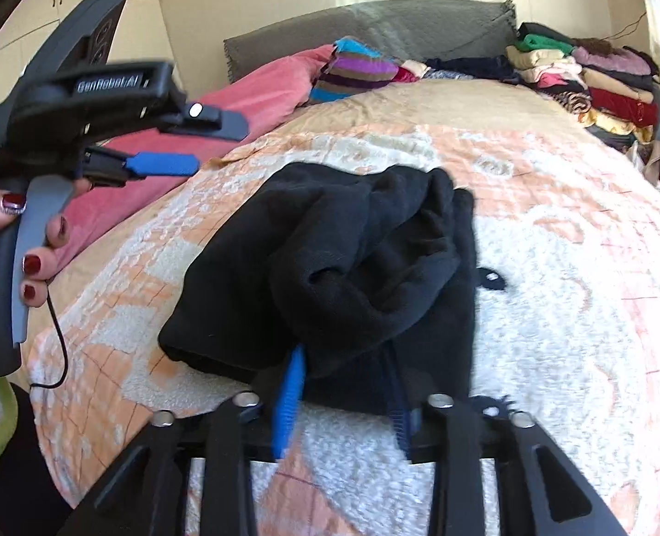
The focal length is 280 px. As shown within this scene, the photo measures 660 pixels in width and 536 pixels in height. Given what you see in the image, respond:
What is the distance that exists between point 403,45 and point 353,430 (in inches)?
79.25

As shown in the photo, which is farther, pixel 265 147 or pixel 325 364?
pixel 265 147

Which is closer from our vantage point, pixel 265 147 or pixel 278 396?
pixel 278 396

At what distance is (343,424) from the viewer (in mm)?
140

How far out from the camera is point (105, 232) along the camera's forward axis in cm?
51.8

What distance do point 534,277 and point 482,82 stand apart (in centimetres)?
144.8

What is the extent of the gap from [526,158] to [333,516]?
509 millimetres

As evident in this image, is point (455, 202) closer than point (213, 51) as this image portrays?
Yes

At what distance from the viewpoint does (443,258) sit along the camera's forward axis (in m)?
0.150

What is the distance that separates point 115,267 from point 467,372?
479 mm

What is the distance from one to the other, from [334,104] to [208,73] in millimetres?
2000

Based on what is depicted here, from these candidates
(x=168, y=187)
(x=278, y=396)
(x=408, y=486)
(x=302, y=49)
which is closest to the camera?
(x=278, y=396)

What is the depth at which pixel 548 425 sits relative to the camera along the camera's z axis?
4.09 inches

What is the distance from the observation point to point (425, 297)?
0.131m

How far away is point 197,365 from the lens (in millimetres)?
178

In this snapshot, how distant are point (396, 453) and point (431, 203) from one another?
171 mm

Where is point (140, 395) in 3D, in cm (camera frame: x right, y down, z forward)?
(-15.8, 10.3, 17.7)

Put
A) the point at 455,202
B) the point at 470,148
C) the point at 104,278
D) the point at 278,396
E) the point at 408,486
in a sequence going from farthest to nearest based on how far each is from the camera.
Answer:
the point at 470,148, the point at 104,278, the point at 455,202, the point at 408,486, the point at 278,396

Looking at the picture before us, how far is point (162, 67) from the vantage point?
2.96 inches

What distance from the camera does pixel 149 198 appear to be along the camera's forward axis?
1.840ft

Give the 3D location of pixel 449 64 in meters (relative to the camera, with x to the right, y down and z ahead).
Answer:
(0.711, -1.254, 1.285)

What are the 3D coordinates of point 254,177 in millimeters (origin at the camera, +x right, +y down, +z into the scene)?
(-131, -157, 463)

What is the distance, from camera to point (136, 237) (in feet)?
1.336
